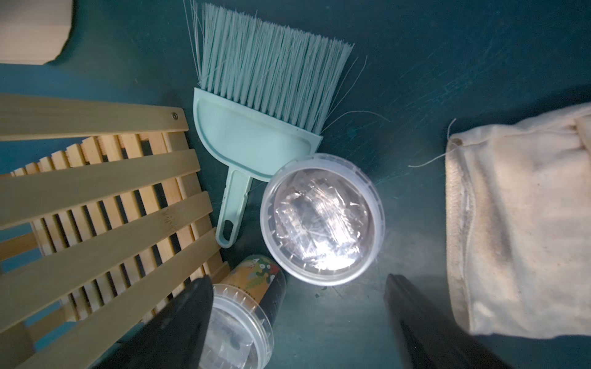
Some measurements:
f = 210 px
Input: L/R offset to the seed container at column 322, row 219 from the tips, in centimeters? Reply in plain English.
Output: The horizontal offset in the image from the tool tip to the seed container at column 322, row 219 is 1.4 cm to the right.
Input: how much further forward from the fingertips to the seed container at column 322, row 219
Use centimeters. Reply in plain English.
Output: Measured along the approach axis, the fingertips are short of the seed container at column 322, row 219 by 2.9 cm.
